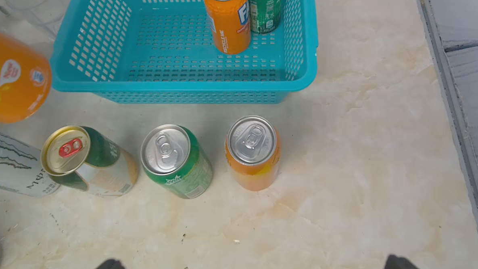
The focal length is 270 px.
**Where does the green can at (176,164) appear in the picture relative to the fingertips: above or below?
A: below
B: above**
B

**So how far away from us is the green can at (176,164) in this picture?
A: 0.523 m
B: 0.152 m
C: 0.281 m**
C

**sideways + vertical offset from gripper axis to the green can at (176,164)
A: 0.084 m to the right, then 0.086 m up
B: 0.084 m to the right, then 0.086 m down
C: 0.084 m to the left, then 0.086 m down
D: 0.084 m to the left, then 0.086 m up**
C

